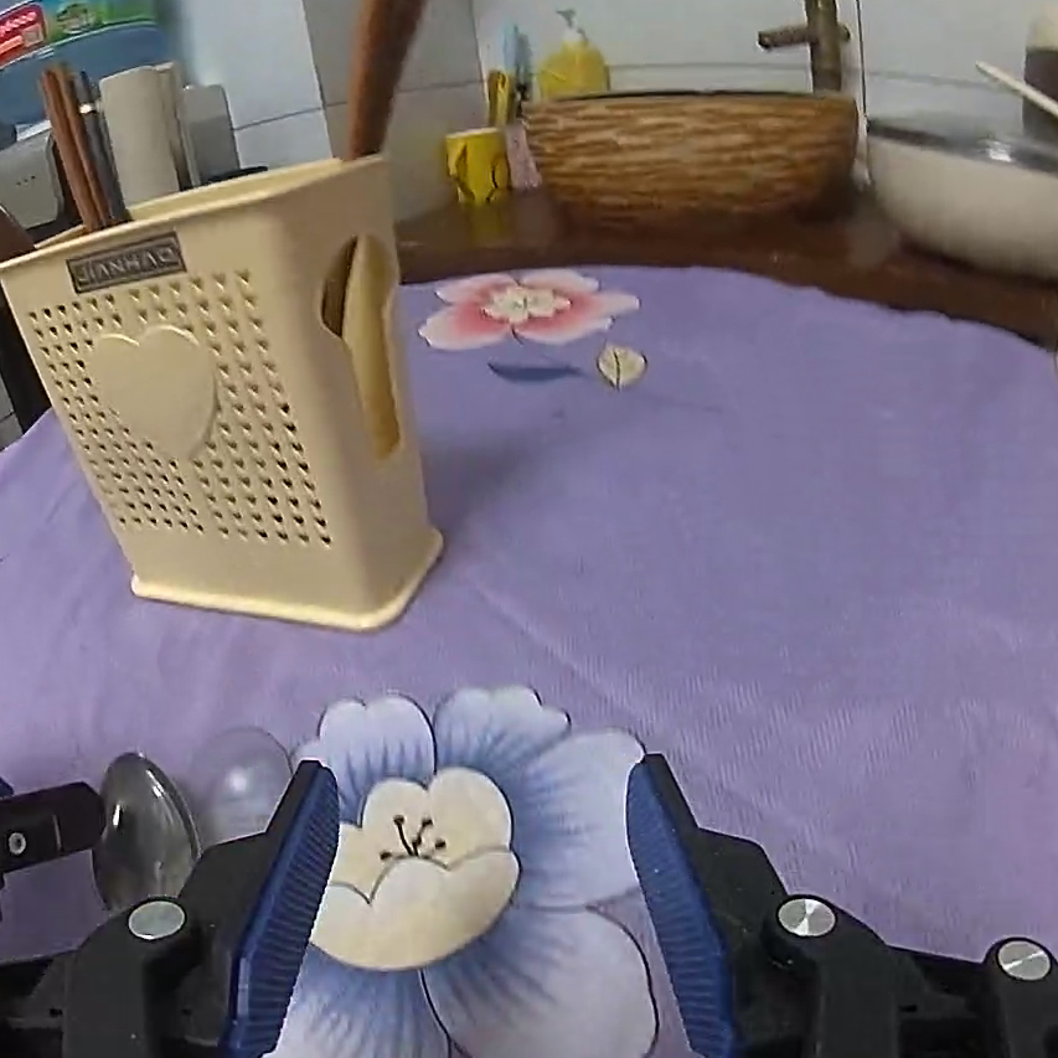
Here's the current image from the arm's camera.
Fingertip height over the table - 6.3 cm
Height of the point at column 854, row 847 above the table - 0.0 cm
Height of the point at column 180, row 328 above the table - 12.1 cm
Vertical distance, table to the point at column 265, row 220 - 14.7 cm
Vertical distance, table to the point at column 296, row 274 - 13.0 cm
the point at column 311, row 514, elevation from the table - 5.0 cm
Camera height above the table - 16.8 cm
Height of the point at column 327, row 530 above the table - 4.4 cm
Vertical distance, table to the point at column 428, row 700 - 0.0 cm
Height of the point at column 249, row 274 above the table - 13.3 cm
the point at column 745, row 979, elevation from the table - 8.8 cm
